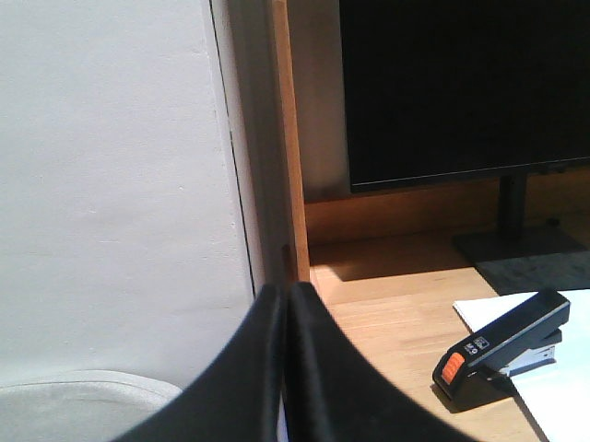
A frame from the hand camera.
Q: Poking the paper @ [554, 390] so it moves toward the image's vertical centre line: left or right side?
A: right
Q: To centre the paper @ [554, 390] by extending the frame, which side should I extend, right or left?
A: right
